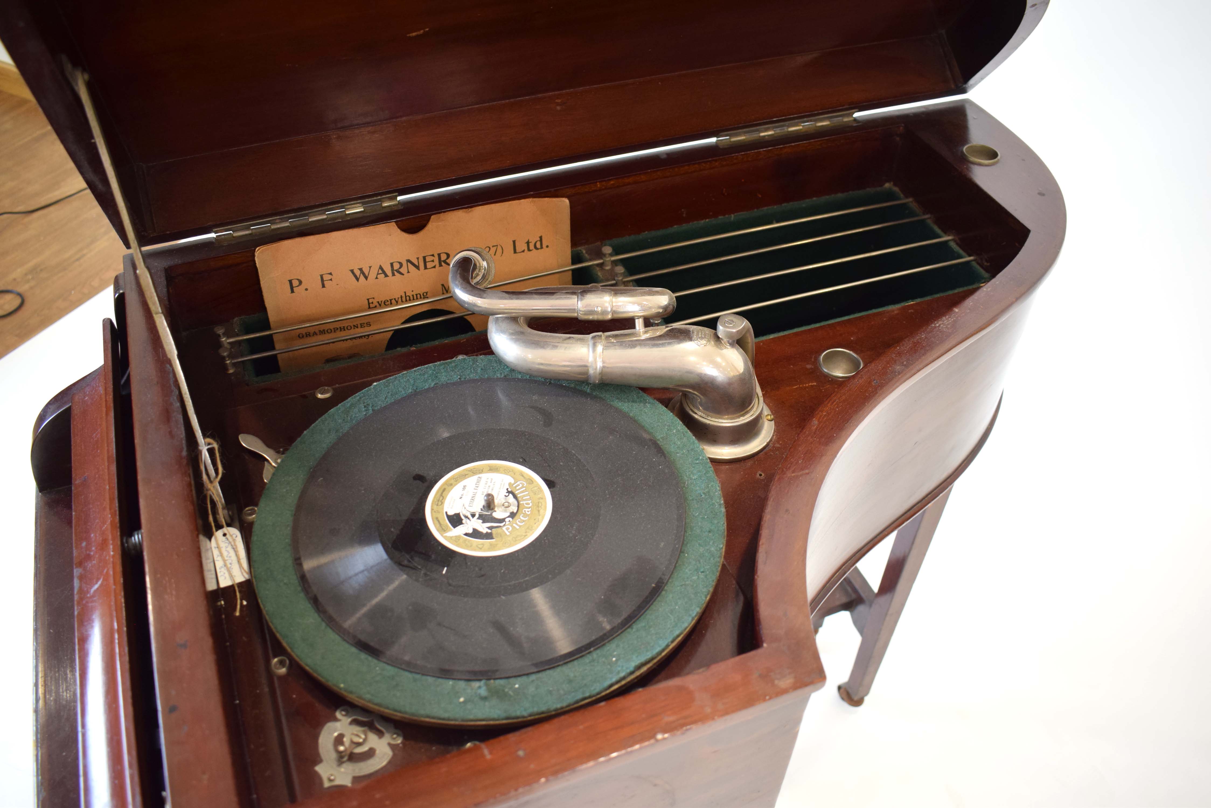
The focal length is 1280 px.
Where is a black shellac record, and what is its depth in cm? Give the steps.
Pixel: (517, 582)
Endpoints: (296, 553), (684, 505)
Span in the image = √((684 - 296)² + (553 - 505)²) = 391 px
Actual span ≈ 25.0 cm
Depth = focal length · actual span / span in the image = 1280 · 25.0 / 391 = 81.8 cm
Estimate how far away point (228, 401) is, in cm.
95.0
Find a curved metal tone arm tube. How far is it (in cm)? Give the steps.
Pixel: (630, 353)
Endpoints: (451, 280), (773, 415)
Span in the image = √((773 - 451)² + (415 - 280)²) = 349 px
Actual span ≈ 24.2 cm
Depth = focal length · actual span / span in the image = 1280 · 24.2 / 349 = 88.8 cm
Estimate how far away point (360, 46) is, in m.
0.977
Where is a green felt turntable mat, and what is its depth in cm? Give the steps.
Pixel: (501, 690)
Endpoints: (254, 585), (719, 563)
Span in the image = √((719 - 254)² + (585 - 563)²) = 466 px
Actual span ≈ 28.2 cm
Depth = focal length · actual span / span in the image = 1280 · 28.2 / 466 = 77.5 cm
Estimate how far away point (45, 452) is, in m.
0.956
